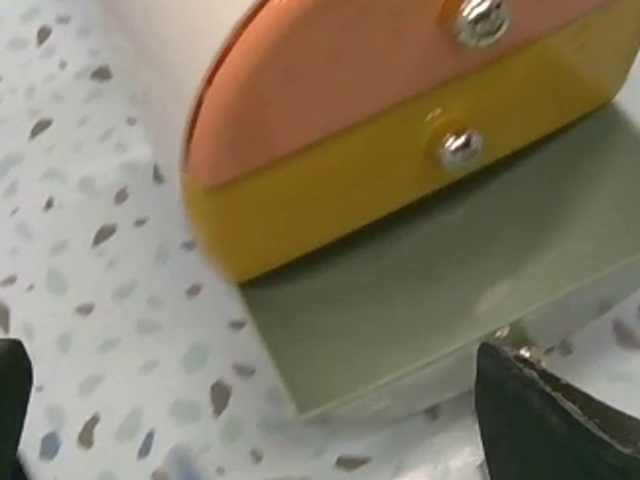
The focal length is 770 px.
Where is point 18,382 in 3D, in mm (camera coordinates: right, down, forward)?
(-55, 26, 138)

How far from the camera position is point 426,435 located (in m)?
0.402

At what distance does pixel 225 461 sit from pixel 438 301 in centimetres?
14.0

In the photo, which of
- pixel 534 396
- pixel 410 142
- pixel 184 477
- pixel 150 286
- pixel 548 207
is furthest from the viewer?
pixel 150 286

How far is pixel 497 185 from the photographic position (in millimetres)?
440

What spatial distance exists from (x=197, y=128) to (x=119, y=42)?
0.280 feet

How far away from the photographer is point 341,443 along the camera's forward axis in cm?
40.2

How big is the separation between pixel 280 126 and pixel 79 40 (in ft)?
1.175

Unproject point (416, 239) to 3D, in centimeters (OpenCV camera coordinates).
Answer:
(5.3, -0.1, 42.9)

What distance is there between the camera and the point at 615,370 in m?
0.413

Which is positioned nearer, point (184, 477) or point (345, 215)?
point (345, 215)

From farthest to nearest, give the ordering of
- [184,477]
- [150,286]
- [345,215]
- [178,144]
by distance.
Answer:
[150,286], [184,477], [345,215], [178,144]

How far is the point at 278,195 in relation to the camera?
0.304m

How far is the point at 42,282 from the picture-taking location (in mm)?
463

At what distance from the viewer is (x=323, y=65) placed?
10.13 inches

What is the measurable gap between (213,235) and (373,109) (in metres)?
0.081

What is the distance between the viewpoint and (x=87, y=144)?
516mm

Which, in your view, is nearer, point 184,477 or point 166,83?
point 166,83

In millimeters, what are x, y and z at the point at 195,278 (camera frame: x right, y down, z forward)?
(-74, 23, 458)

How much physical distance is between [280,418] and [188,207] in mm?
161

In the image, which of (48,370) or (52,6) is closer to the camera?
(48,370)

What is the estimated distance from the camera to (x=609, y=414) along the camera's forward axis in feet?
0.345

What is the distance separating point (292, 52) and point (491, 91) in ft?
0.362
